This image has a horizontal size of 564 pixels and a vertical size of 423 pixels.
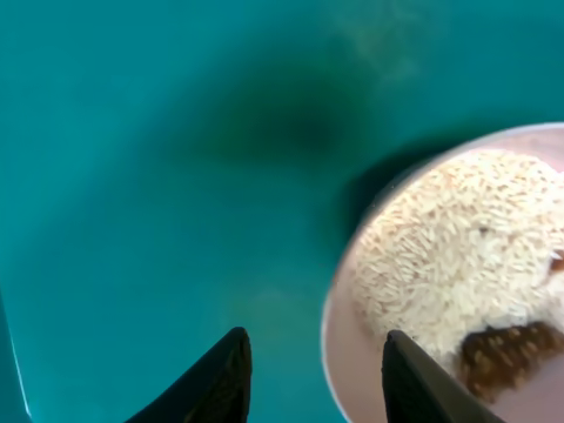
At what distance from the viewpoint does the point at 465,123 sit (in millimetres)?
138

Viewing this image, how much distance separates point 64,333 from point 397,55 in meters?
0.181

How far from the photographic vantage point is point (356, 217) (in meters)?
0.152

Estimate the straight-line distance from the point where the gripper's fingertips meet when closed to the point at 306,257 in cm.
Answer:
6.6

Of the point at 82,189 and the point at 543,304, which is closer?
the point at 543,304

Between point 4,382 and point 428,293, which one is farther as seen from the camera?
point 4,382

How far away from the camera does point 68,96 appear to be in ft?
0.483

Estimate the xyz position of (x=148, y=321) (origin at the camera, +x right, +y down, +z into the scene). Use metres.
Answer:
(-0.058, 0.048, 0.172)

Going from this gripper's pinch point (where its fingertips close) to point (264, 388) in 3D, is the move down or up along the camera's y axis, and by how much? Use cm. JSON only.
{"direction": "down", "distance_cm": 4.8}

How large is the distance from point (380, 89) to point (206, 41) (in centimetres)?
6.5

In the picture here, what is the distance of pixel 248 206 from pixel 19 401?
0.472ft

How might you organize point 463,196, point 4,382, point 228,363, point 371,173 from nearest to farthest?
point 228,363 → point 463,196 → point 371,173 → point 4,382

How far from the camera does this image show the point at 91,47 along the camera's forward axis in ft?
0.465

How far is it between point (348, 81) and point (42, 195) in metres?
0.128

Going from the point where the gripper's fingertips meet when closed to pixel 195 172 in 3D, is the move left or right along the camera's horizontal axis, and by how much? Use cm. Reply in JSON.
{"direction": "left", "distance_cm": 4.1}

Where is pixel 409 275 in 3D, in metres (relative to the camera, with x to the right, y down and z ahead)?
(0.046, 0.023, 0.133)

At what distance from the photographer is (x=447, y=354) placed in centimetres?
13.5

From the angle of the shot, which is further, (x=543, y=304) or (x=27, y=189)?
(x=27, y=189)

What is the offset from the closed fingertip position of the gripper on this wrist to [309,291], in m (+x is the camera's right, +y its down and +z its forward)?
(0.004, 0.000, 0.068)

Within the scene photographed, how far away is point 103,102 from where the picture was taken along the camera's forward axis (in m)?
0.147

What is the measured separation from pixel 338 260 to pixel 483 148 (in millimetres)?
70

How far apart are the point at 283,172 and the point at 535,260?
0.315 ft

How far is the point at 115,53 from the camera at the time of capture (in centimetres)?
14.2

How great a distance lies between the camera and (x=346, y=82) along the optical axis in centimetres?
13.8

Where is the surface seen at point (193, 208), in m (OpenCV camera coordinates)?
(-0.035, -0.001, 0.156)

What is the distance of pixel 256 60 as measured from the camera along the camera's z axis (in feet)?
0.455

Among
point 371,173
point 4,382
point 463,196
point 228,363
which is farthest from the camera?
point 4,382
